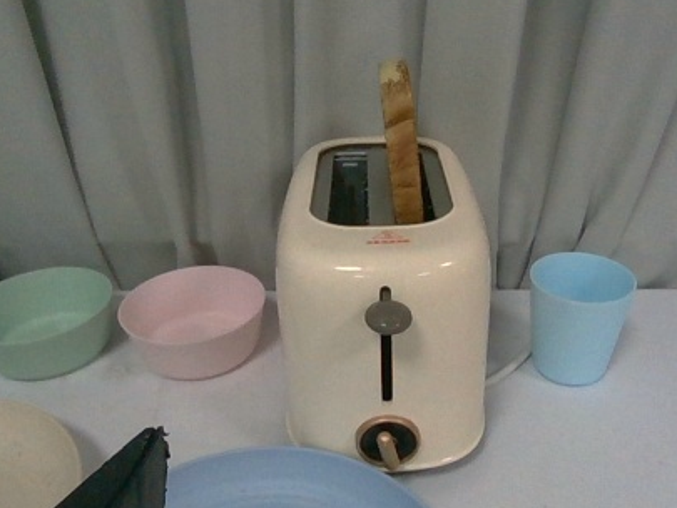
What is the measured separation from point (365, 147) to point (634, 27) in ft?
0.688

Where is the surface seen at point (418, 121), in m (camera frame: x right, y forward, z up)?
(0.062, 0.516, 0.102)

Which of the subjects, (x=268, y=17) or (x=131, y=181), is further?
(x=131, y=181)

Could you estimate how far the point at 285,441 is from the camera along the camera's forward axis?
461 millimetres

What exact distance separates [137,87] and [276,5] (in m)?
0.123

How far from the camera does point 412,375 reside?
1.254 ft

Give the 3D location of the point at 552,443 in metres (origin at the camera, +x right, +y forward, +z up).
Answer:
(0.148, 0.449, -0.131)

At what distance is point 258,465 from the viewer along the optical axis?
41.5 cm

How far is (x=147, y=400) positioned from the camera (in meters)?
0.504

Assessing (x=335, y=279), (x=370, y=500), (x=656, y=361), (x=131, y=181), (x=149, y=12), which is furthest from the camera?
(x=131, y=181)

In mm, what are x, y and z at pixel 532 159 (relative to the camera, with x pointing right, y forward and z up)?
(158, 541, 77)

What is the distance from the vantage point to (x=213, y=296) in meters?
0.592

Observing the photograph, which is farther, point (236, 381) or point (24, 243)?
point (24, 243)

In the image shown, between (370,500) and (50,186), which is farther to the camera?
(50,186)

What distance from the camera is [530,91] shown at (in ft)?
1.682

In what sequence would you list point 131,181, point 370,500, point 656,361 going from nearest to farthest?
point 370,500
point 656,361
point 131,181

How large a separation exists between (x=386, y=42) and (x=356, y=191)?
112 millimetres

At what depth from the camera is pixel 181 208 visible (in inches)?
22.60

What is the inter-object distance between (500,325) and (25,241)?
42.9 cm

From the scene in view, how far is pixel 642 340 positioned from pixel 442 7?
12.44 inches

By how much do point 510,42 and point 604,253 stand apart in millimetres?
216

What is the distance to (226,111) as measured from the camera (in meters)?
0.522

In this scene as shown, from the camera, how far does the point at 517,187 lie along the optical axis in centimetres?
55.4
